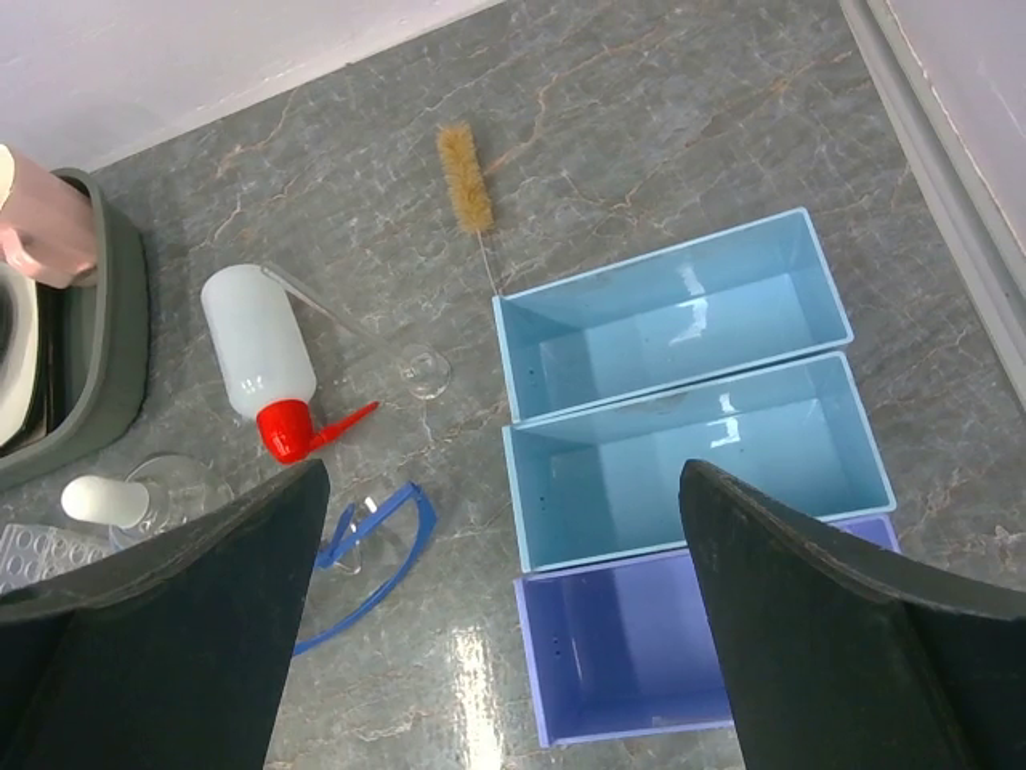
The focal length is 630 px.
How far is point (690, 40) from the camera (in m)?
0.446
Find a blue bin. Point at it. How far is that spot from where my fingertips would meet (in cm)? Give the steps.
Where the fingertips would meet: at (501, 474), depth ~ 14.9 cm
Blue bin: at (743, 297), depth ~ 37.6 cm
Ahead = object depth - fingertip depth = 37.6 - 14.9 = 22.7 cm
Right of the fingertips ~ 14.2 cm
Down from the fingertips ~ -7.4 cm
Straight-line distance = sqrt(ahead**2 + right**2 + down**2) = sqrt(22.7**2 + 14.2**2 + (-7.4)**2) = 27.8 cm
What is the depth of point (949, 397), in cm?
33.2
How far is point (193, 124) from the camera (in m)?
0.590
